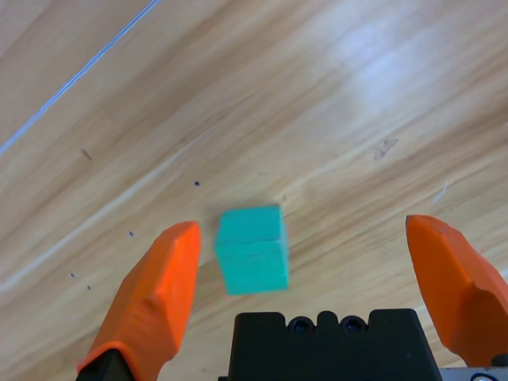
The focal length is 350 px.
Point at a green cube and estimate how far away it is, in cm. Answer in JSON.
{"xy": [250, 244], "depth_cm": 20.6}
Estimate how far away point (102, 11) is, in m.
0.18
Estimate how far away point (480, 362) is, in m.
0.09
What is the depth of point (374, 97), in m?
0.20
